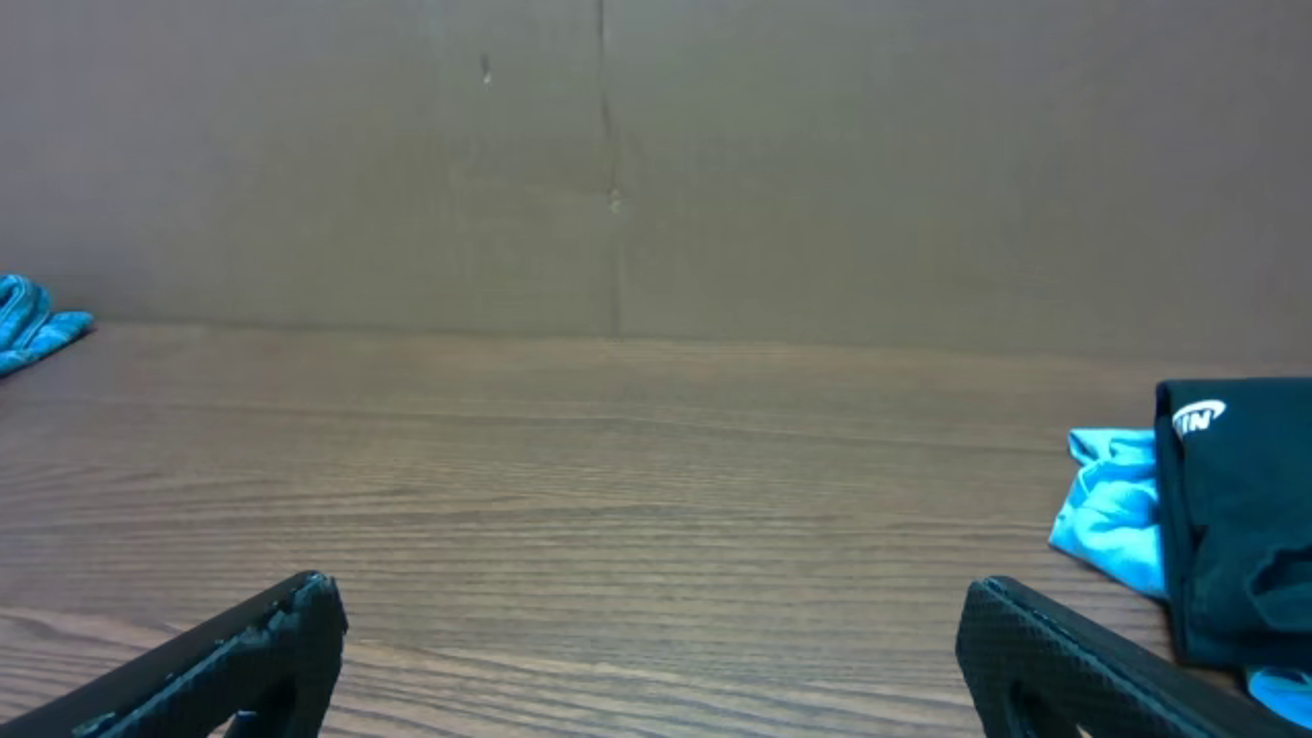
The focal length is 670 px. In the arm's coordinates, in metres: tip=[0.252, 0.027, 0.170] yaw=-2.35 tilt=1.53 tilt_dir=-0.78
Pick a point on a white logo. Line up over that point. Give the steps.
White logo: at (1196, 417)
Spot straight below the gripper: below the image
Gap right in the image ≈ 0.289 m
Gap up in the image ≈ 0.235 m
Image right, in the arm's axes = (cos(yaw), sin(yaw)) = (cos(-2.35), sin(-2.35)) = (-0.703, -0.711)
Image up, in the arm's axes = (-sin(yaw), cos(yaw)) = (0.711, -0.703)
Move = gap right × image right + gap up × image up = 0.289 × (-0.703, -0.711) + 0.235 × (0.711, -0.703) = (-0.036, -0.371) m
Goal = tip + move = (0.252, 0.027) + (-0.036, -0.371) = (0.216, -0.344) m
Distance to move = √((-0.036)² + (-0.371)²) = 0.373 m
Lined up to begin with (within 0.02 m)? 0.373 ≥ 0.02, so no
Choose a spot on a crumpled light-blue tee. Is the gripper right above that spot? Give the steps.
Crumpled light-blue tee: at (1112, 515)
Spot straight below the gripper: below the image
Gap right in the image ≈ 0.248 m
Gap up in the image ≈ 0.217 m
Image right, in the arm's axes = (cos(yaw), sin(yaw)) = (cos(-2.35), sin(-2.35)) = (-0.703, -0.711)
Image up, in the arm's axes = (-sin(yaw), cos(yaw)) = (0.711, -0.703)
Move = gap right × image right + gap up × image up = 0.248 × (-0.703, -0.711) + 0.217 × (0.711, -0.703) = (-0.020, -0.329) m
Goal = tip + move = (0.252, 0.027) + (-0.020, -0.329) = (0.232, -0.302) m
Distance to move = √((-0.020)² + (-0.329)²) = 0.330 m
Lined up (within 0.02 m)? 0.330 ≥ 0.02, so no
